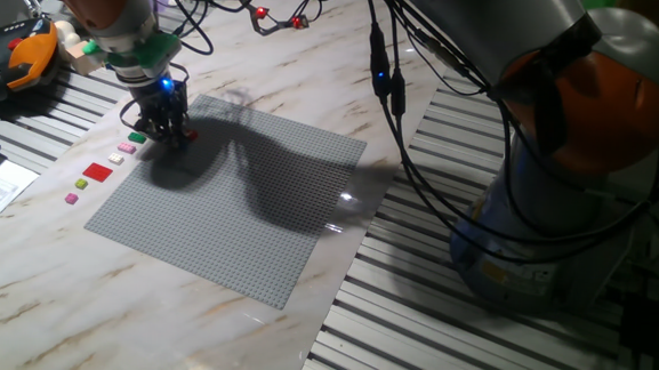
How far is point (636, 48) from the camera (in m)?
0.469
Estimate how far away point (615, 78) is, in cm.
46.0
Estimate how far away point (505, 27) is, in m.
0.483
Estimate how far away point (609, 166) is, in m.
0.481
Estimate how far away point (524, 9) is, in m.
0.471
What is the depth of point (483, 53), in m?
0.510
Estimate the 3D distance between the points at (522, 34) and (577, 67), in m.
0.055
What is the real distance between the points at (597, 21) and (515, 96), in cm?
9.2
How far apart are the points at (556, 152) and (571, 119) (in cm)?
3.9
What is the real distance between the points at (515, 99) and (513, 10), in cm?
8.5
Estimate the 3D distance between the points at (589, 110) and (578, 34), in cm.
6.7
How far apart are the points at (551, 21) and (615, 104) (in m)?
0.092
